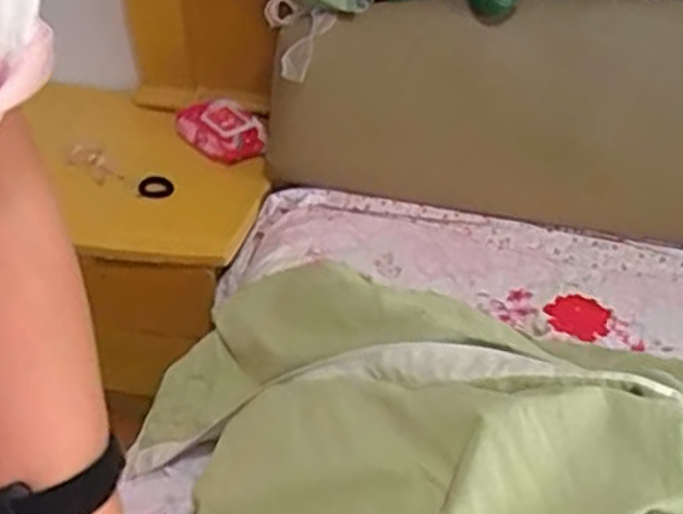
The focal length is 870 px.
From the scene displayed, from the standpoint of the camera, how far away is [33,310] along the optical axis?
386mm

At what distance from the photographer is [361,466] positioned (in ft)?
2.38

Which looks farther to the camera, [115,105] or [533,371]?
[115,105]

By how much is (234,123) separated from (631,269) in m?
0.66

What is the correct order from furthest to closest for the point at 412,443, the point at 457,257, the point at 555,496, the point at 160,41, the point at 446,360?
the point at 160,41 → the point at 457,257 → the point at 446,360 → the point at 412,443 → the point at 555,496

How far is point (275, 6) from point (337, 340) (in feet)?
1.96

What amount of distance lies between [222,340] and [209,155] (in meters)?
0.52

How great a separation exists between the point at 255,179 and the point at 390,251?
0.28m

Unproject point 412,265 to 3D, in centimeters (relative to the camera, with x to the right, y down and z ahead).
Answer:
(10.2, 1.2, 125.3)

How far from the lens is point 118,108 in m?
1.55

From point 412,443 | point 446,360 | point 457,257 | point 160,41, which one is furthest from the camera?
point 160,41

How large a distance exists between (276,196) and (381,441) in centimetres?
66.5

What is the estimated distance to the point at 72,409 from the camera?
39.9 cm

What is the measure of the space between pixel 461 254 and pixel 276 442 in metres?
0.55

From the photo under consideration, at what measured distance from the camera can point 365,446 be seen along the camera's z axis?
74.1cm

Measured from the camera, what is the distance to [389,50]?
4.299ft

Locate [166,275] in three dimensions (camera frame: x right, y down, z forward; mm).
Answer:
(-263, 27, 1320)

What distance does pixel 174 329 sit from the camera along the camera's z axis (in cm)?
135.9

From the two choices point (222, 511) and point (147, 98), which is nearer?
point (222, 511)

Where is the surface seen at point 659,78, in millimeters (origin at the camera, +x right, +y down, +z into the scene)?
(498, -279, 1338)

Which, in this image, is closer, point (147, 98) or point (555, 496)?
point (555, 496)

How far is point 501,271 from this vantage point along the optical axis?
1228mm

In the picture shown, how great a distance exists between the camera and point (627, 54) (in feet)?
4.32
